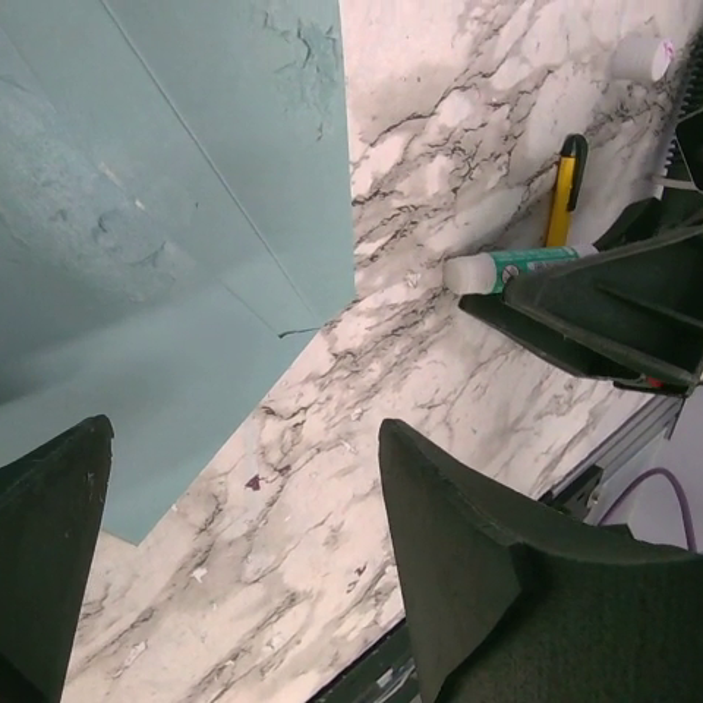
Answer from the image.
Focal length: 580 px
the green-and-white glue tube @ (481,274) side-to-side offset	0.106 meters right
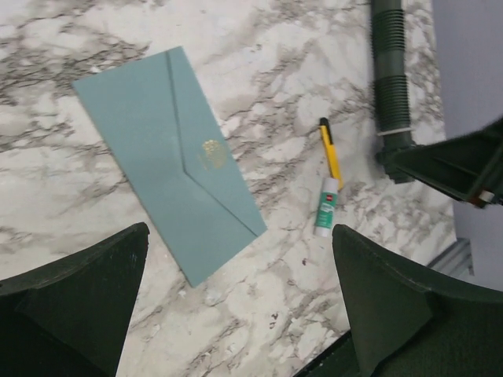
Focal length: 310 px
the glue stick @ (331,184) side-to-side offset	0.114 meters right
